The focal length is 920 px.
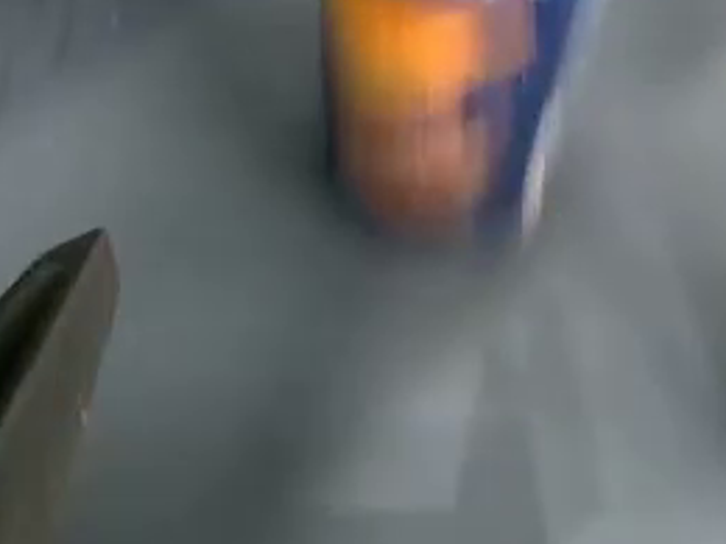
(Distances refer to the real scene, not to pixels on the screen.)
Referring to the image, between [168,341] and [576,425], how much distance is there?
111 mm

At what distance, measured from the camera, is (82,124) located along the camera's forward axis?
285 mm

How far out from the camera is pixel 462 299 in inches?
9.90

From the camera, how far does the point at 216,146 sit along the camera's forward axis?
0.280m

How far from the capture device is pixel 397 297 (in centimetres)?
25.3

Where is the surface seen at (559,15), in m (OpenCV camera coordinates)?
(0.043, -0.056, 0.197)

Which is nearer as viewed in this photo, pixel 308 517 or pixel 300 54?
pixel 308 517

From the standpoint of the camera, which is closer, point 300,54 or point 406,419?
point 406,419

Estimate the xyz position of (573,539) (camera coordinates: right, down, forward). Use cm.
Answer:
(5.3, 6.6, 21.9)

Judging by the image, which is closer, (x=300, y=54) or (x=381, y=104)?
(x=381, y=104)

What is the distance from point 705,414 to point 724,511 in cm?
2.6

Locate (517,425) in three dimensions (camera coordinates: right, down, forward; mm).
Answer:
(41, 40, 234)

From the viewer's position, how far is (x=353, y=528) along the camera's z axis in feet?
0.732

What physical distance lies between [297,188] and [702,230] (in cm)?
11.8

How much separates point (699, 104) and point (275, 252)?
0.138 m

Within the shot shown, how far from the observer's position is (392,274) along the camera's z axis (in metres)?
0.257

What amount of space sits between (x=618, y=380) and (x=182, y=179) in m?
0.138

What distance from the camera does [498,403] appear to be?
0.237 meters

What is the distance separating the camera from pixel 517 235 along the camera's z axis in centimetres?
25.9

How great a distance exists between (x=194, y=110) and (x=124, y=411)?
3.88 inches

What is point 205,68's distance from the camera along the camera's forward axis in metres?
0.294
